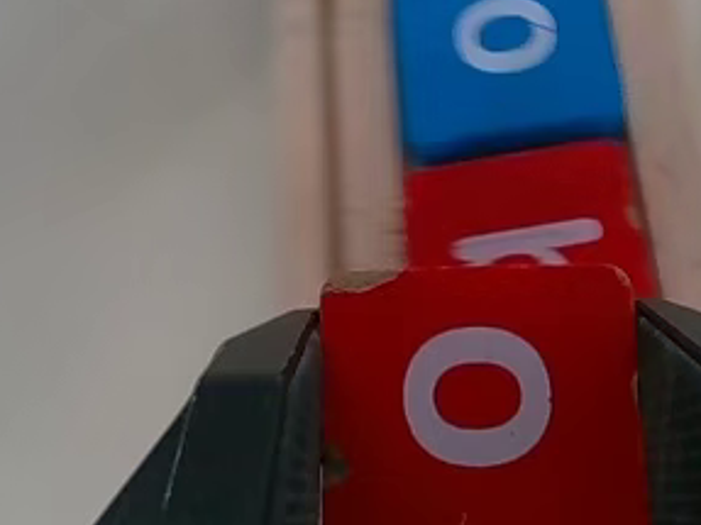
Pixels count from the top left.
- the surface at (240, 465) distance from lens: 6.9 cm
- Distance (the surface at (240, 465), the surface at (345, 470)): 3.0 cm
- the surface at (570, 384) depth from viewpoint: 9.5 cm
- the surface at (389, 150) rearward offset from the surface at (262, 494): 8.2 cm
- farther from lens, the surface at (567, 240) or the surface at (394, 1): the surface at (394, 1)
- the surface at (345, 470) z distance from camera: 9.7 cm
